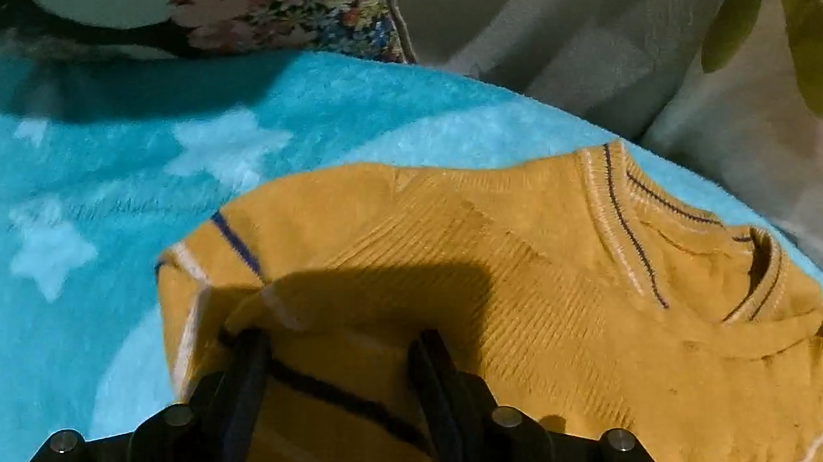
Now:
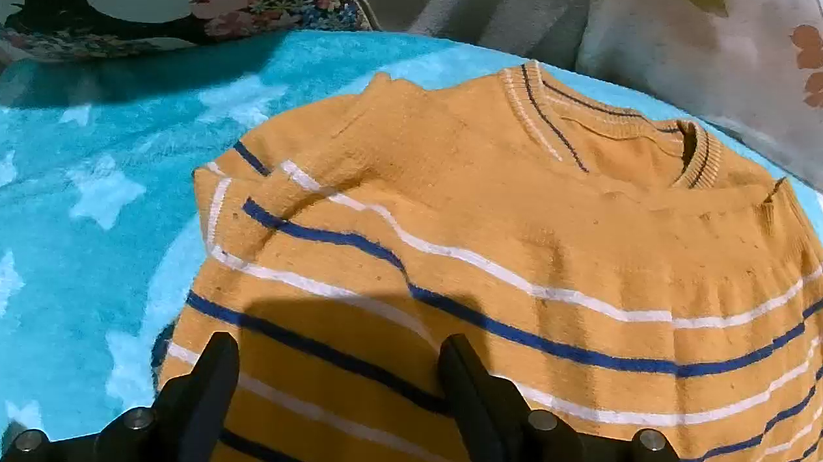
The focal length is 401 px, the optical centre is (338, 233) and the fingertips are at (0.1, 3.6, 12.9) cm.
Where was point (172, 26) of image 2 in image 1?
[143, 33]
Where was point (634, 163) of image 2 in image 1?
[706, 285]
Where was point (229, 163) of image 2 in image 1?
[204, 247]
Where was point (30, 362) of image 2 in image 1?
out of view
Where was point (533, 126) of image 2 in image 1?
[612, 236]
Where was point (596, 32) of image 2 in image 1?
[684, 110]
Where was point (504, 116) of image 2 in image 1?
[580, 220]
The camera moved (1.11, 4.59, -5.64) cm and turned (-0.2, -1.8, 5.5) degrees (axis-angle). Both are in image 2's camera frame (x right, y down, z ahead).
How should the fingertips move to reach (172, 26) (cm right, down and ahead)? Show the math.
In image 1: (143, 33)
Lens distortion: noticeable, but triangulation still works here
With the camera's turn undone = (143, 33) rotated by (0.2, 1.8, -5.5) degrees = (140, 53)
Disparity in x = 140 - 172 = -32 px
Pixels from centre = 140 - 338 = -198 px
Depth = (focal length × move right - pixels from centre × move ahead) / disparity = (401 × 1.11 - (-198) × (-5.64)) / (-32) = (445.11 - 1116.72) / (-32) = -671.61 / (-32) = 21.0 cm
Right of the camera ≈ -10.4 cm
Down from the camera ≈ -12.9 cm
Offset = (right, down, depth) - fingertips = (-10.4, -12.9, 21.0) - (0.1, 3.6, 12.9) = (-10.5, -16.5, 8.1) cm
Would closing now pinch that exact spot? no
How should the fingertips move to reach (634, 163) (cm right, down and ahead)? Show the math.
In image 1: (706, 285)
Lens distortion: too large to triangulate
Depth by eye ≈ 17.6 cm
Right of the camera ≈ 16.5 cm
Down from the camera ≈ -3.9 cm
Offset = (right, down, depth) - fingertips = (16.5, -3.9, 17.6) - (0.1, 3.6, 12.9) = (16.4, -7.5, 4.7) cm
Would closing now pinch that exact spot? no
